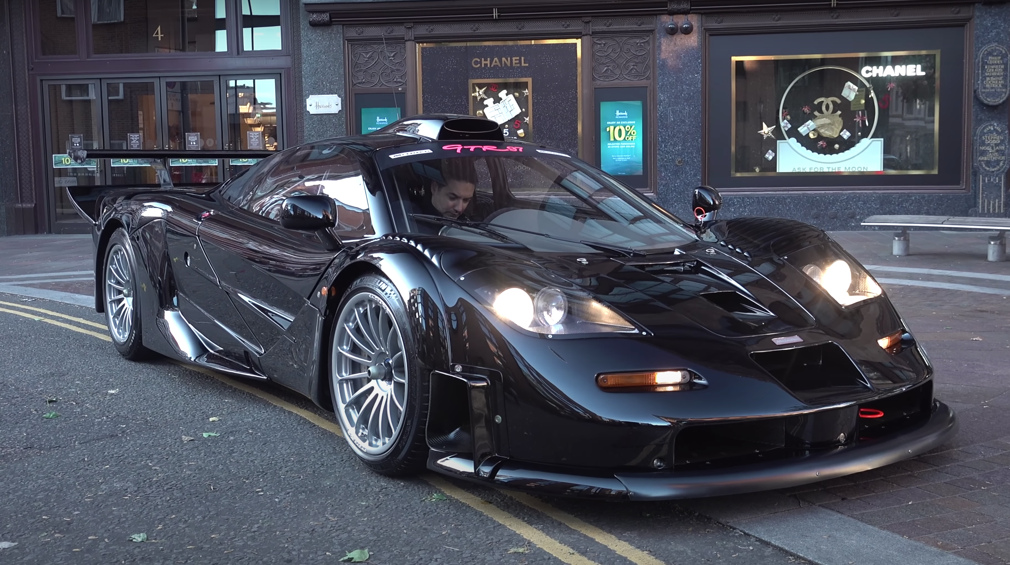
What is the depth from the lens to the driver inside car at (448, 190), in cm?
436.3
